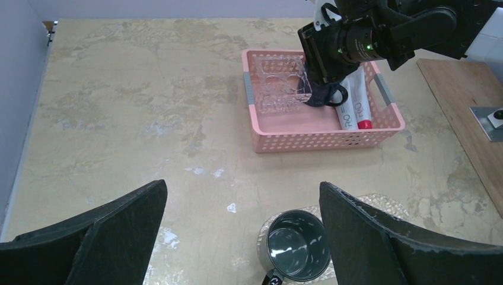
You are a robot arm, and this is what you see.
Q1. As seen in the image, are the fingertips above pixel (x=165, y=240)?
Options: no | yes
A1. yes

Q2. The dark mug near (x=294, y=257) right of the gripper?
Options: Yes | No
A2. Yes

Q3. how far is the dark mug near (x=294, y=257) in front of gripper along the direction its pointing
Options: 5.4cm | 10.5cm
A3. 5.4cm

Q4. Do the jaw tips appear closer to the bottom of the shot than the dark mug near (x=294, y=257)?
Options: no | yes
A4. no

